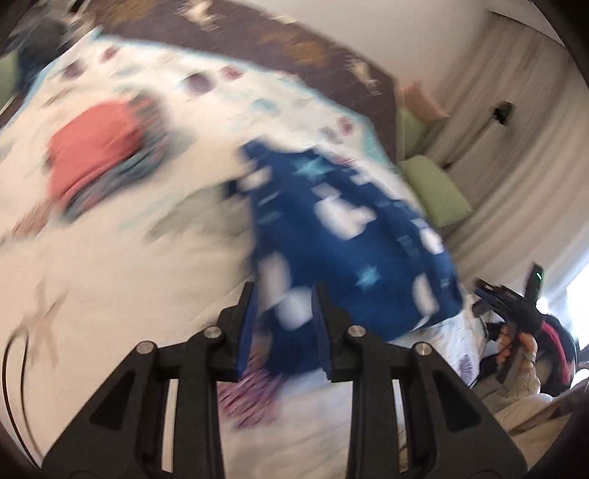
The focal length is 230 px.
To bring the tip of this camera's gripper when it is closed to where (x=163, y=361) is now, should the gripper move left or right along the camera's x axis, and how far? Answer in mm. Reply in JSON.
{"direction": "left", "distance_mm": 42}

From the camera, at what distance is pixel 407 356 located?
0.067 meters

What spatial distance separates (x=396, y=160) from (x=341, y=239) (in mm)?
1127

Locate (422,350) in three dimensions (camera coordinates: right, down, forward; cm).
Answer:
(5.0, 4.1, 6.5)

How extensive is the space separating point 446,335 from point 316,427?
313 mm

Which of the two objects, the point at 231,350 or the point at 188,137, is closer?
the point at 231,350

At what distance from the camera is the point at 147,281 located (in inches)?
7.18

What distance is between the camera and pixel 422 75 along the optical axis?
112.0cm

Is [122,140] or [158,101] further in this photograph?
[158,101]

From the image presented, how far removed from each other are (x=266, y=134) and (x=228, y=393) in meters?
0.471

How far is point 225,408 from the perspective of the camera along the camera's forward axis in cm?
13.4

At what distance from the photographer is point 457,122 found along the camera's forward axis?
43.86 inches

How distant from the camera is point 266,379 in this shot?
6.41 inches

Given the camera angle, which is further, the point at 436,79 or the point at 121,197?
the point at 436,79

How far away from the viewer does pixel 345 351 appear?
0.074m

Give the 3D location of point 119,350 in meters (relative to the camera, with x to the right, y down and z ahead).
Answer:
(-0.139, 0.094, 0.136)

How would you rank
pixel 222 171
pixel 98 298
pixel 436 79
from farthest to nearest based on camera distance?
pixel 436 79 > pixel 222 171 > pixel 98 298

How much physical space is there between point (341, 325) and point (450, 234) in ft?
4.998

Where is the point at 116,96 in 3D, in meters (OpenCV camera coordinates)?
(-0.437, -0.365, 0.376)

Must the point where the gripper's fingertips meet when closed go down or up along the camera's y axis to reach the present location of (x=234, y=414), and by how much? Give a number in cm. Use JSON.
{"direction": "down", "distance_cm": 10.1}

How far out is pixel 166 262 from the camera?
0.199 meters

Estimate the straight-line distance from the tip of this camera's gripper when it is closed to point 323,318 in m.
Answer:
0.041

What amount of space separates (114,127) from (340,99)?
96.5 cm

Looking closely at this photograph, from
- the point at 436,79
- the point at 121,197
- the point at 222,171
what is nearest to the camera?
the point at 121,197

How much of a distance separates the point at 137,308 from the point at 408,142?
5.315 feet

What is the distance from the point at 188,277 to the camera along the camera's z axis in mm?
197

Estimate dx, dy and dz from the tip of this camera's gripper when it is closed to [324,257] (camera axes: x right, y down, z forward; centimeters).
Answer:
(3.5, -1.8, 7.1)
